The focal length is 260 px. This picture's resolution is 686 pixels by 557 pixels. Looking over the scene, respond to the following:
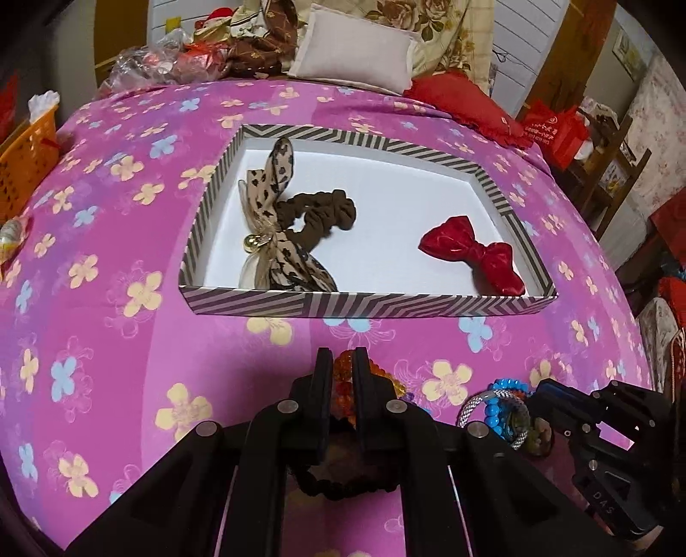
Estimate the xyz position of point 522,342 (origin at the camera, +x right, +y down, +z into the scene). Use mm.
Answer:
(173, 52, 208)

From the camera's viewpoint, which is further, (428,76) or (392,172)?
(428,76)

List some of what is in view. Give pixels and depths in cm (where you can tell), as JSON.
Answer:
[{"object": "orange beaded bracelet", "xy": [343, 373]}, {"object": "brown scrunchie", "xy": [326, 214], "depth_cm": 21.6}, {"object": "striped box", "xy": [326, 304], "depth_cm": 16.1}, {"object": "bed", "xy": [129, 343], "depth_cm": 13.9}, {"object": "red bow", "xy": [472, 257], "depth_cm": 23.3}, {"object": "leopard-print bow", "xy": [275, 231], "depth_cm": 18.9}]

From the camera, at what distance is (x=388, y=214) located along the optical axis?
257 millimetres

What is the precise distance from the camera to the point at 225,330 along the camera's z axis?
163 millimetres

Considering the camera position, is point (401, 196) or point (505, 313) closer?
point (505, 313)

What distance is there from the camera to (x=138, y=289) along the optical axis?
16.1cm

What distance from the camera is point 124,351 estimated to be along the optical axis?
0.135m

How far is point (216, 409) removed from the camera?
0.135 m

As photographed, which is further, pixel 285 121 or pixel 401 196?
pixel 285 121

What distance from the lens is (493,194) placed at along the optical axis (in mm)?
296

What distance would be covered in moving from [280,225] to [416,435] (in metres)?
0.174

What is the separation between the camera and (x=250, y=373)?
0.152m

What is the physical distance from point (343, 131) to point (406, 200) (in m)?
0.113

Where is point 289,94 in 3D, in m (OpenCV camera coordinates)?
(-0.109, -0.389, 0.417)

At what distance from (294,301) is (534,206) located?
0.483 meters

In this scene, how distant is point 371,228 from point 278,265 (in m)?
0.103

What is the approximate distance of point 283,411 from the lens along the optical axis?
0.252 feet
